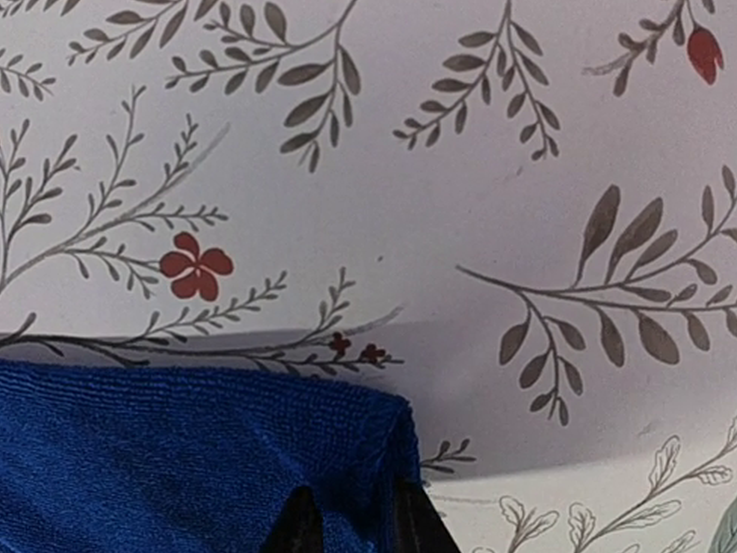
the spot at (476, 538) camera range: 4 in.
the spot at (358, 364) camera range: 4 in.
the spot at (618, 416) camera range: 4 in.
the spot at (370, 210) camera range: 4 in.
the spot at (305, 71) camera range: 3 in.
